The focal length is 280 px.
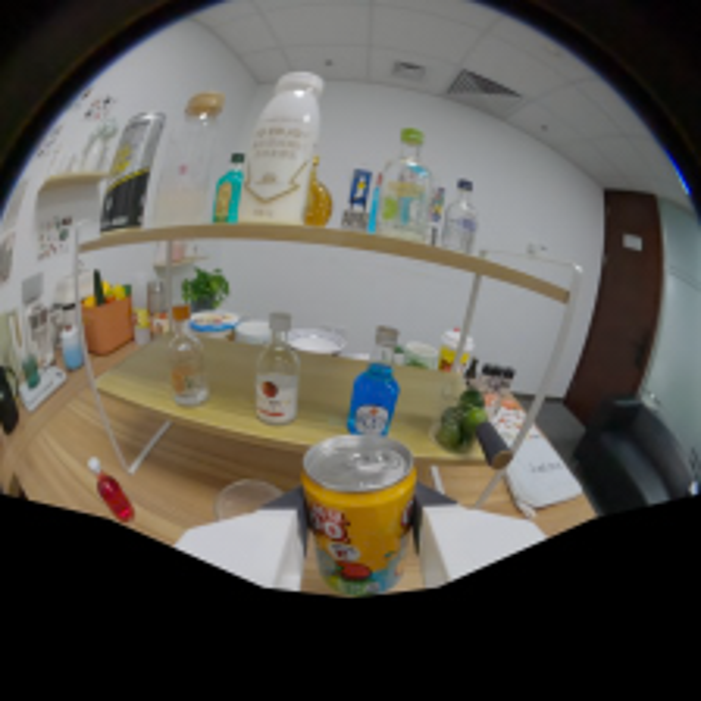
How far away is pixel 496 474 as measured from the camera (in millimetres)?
232

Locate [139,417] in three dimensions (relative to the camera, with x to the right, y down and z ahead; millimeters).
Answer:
(-402, 124, 391)

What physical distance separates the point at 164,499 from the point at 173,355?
0.743 ft

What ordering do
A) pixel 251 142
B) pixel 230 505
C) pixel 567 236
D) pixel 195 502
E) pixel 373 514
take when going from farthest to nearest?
pixel 567 236 → pixel 195 502 → pixel 230 505 → pixel 251 142 → pixel 373 514

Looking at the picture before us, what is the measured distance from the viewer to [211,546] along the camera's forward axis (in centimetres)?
5.9

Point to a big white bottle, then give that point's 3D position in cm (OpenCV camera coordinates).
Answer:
(289, 145), at (-4.3, -14.6, 14.7)

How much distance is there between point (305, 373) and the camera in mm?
338

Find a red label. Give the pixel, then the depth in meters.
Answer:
(276, 377), 0.216 meters

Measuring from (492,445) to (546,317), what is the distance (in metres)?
2.50

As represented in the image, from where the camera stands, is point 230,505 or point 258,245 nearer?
point 230,505

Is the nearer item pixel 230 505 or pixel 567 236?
pixel 230 505

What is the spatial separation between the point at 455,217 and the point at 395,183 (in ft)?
0.43

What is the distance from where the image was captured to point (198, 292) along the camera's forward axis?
128.1 cm

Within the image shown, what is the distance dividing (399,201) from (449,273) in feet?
6.38

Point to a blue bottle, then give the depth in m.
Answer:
(373, 402), 0.221 m

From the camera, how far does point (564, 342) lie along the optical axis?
0.565 ft

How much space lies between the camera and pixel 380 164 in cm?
162.0

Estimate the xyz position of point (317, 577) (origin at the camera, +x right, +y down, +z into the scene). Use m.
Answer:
(-0.037, 0.251, 0.224)

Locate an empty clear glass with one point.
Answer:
(245, 499)

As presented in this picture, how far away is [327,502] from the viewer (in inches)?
3.43

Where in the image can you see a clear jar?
(189,148)

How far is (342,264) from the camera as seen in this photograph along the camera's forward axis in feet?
6.25

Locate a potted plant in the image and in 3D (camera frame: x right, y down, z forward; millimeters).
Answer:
(204, 289), at (-778, -337, 1288)
